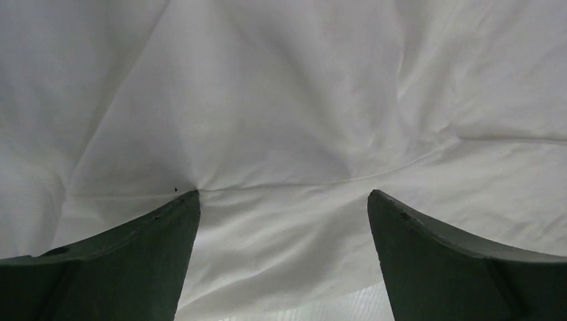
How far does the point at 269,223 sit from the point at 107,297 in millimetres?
108

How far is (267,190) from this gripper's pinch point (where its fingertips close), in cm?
1.8

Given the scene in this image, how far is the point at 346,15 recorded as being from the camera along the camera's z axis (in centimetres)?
13.5

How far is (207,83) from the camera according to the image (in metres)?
0.132

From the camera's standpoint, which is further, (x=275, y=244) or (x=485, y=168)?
(x=485, y=168)

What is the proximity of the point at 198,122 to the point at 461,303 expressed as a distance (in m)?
0.122

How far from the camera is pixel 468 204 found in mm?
216

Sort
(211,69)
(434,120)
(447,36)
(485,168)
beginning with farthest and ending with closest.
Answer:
(485,168), (434,120), (447,36), (211,69)

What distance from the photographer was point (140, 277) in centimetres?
8.9

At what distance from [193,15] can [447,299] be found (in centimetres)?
13.5

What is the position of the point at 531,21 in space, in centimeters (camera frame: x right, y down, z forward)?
(14.0, -8.0, 16.3)

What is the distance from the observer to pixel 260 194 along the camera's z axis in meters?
0.165

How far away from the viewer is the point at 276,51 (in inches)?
5.28

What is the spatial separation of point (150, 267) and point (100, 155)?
0.068 m

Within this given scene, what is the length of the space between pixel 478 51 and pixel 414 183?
0.283ft

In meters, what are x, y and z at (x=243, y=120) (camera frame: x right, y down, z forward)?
(-0.021, -0.020, 0.144)

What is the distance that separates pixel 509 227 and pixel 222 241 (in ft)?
0.785

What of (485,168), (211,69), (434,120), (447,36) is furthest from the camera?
(485,168)

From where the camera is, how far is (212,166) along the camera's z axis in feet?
0.492

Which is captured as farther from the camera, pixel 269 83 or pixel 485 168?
pixel 485 168

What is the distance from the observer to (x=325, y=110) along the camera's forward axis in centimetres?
15.3

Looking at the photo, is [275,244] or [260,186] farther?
[275,244]

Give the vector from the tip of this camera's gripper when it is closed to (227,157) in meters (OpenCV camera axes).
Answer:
(-0.029, -0.021, 0.000)

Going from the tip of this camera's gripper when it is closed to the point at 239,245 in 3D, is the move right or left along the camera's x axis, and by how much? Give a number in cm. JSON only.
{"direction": "left", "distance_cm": 2.6}

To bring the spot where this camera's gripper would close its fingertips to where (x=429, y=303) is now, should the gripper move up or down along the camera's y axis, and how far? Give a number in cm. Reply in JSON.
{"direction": "down", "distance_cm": 2.4}

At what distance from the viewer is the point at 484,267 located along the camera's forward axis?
0.202 ft

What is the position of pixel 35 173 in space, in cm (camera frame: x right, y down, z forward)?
(-11.3, 0.6, 12.9)
